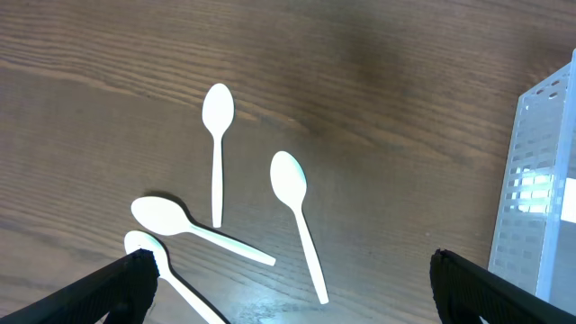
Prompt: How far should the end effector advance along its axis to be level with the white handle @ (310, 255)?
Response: about 6.6 in

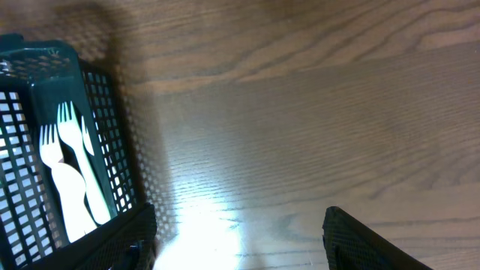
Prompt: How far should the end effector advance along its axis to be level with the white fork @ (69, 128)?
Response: about 7.5 in

